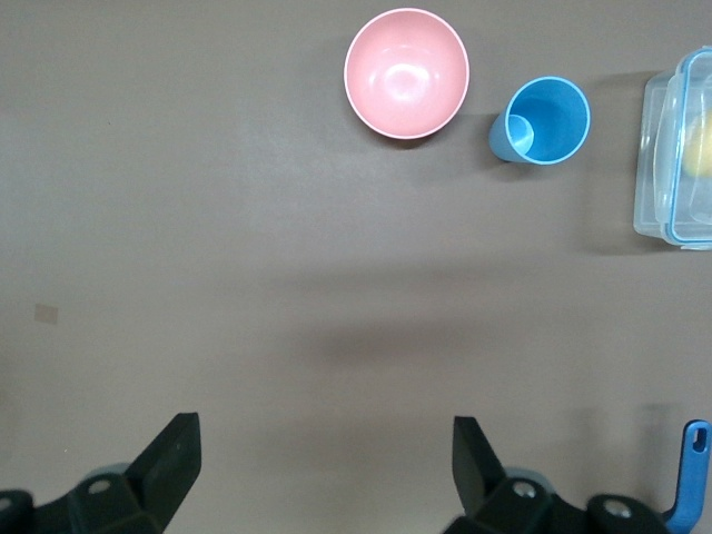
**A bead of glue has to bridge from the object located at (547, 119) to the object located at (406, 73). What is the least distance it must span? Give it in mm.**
Approximately 39mm.

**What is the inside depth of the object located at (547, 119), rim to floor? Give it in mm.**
Approximately 97mm.

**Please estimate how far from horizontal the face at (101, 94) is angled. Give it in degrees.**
Approximately 0 degrees.

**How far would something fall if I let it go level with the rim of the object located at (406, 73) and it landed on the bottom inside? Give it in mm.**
Approximately 39mm.

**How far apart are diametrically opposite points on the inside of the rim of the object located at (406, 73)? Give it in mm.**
Approximately 125mm.

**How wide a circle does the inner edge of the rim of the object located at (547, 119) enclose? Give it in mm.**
Approximately 77mm.

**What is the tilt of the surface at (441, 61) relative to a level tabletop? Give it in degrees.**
Approximately 45 degrees.

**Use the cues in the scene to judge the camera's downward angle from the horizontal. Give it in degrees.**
Approximately 82 degrees.

